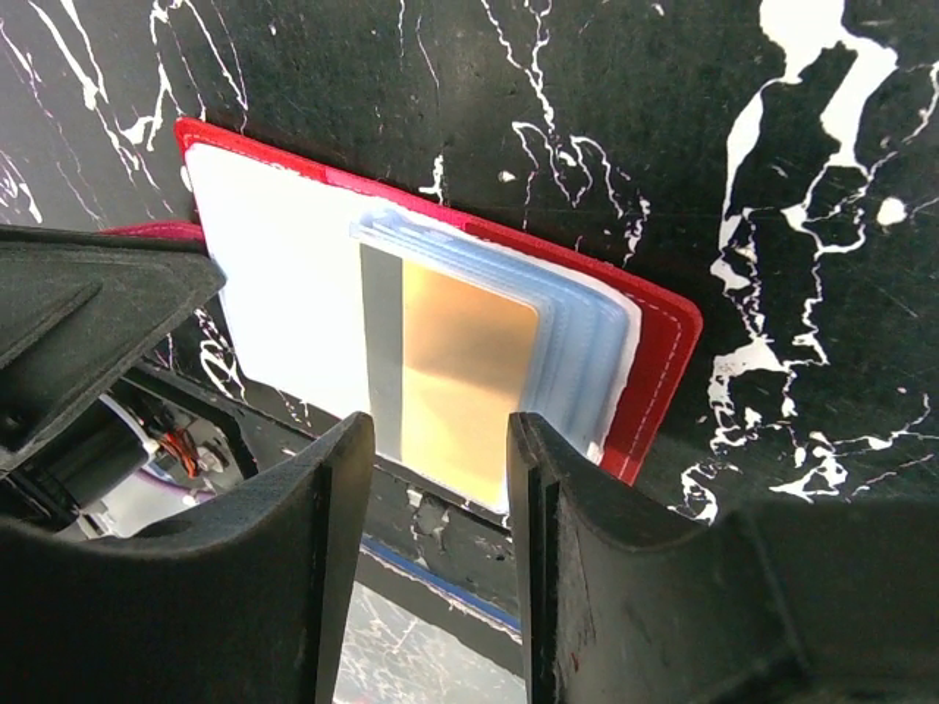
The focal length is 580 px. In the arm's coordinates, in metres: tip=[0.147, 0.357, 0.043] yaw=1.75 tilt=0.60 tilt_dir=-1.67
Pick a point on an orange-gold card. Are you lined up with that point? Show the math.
Orange-gold card: at (458, 367)
Where the gripper would land if lowered straight down: (479, 377)
Gap right in the picture ≈ -0.007 m
Gap up in the picture ≈ 0.000 m
Picture right, in the arm's axes = (cos(yaw), sin(yaw)) = (cos(1.75), sin(1.75)) = (-0.178, 0.984)
Picture up, in the arm's axes = (-sin(yaw), cos(yaw)) = (-0.984, -0.178)
Move = gap right * picture right + gap up * picture up = -0.007 * (-0.178, 0.984) + 0.000 * (-0.984, -0.178) = (0.001, -0.007) m
New position = tip + move = (0.147, 0.357) + (0.001, -0.007) = (0.148, 0.350) m
Distance to move = sqrt(0.001^2 + (-0.007)^2) = 0.007 m
Lined up (within 0.02 m)? 0.007 < 0.02, so yes
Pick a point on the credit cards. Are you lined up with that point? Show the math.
Credit cards: at (587, 345)
Where the gripper would land if lowered straight down: (479, 377)
Gap right in the picture ≈ 0.028 m
Gap up in the picture ≈ 0.023 m
Picture right, in the arm's axes = (cos(yaw), sin(yaw)) = (cos(1.75), sin(1.75)) = (-0.178, 0.984)
Picture up, in the arm's axes = (-sin(yaw), cos(yaw)) = (-0.984, -0.178)
Move = gap right * picture right + gap up * picture up = 0.028 * (-0.178, 0.984) + 0.023 * (-0.984, -0.178) = (-0.028, 0.023) m
New position = tip + move = (0.147, 0.357) + (-0.028, 0.023) = (0.119, 0.380) m
Distance to move = sqrt((-0.028)^2 + 0.023^2) = 0.036 m
Lined up (within 0.02 m)? 0.036 >= 0.02, so no
